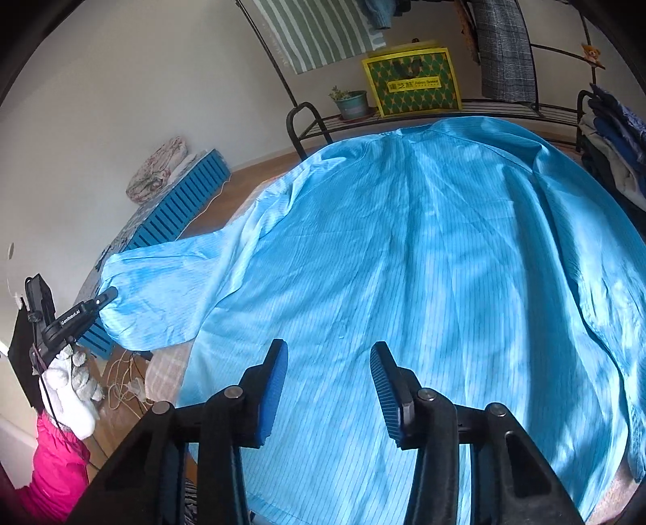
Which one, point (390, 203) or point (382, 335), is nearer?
point (382, 335)

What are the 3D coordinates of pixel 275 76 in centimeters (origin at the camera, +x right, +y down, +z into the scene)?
(-31.8, -128.7, 114.7)

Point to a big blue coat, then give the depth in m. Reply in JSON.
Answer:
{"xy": [424, 250], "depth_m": 0.276}

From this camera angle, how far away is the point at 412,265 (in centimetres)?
27.4

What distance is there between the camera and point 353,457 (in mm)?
181

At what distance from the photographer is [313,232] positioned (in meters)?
0.400

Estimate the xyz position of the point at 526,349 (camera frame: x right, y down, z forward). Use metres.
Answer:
(0.186, 0.063, 0.169)

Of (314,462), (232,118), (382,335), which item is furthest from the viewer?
(232,118)

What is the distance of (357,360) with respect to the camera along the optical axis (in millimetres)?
240

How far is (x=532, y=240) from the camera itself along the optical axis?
0.699ft

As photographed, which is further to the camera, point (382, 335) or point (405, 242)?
point (405, 242)

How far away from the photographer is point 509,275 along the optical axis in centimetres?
21.5

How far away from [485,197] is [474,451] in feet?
1.116

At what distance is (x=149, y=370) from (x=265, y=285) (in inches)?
14.37

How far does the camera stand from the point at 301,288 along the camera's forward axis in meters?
0.335

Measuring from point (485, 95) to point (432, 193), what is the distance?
0.664 meters

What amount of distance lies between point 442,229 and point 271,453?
1.071 feet

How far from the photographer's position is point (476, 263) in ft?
0.793
